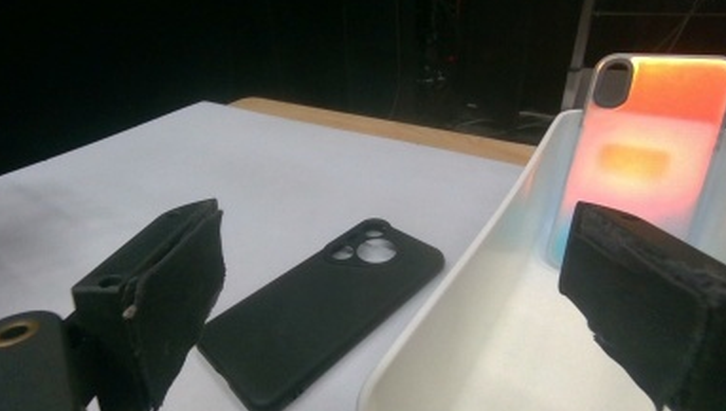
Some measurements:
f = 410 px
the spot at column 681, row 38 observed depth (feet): 4.9
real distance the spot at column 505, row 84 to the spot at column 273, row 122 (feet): 4.7
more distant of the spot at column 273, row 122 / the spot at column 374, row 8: spot at column 374, row 8
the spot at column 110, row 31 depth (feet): 3.5
